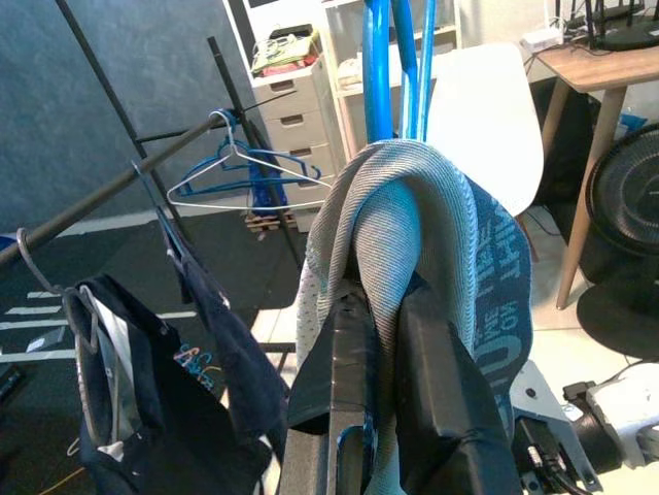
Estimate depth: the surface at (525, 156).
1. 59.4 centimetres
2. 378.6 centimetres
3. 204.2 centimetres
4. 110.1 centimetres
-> 4.
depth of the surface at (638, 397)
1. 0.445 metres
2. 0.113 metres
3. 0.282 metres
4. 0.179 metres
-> 3.
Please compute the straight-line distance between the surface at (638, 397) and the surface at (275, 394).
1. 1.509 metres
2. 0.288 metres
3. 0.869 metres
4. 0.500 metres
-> 4.
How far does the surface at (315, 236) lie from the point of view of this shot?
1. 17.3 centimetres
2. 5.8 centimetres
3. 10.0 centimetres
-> 3.
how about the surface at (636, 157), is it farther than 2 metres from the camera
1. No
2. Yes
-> 1.
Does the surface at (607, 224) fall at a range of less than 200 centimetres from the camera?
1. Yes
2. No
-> 1.
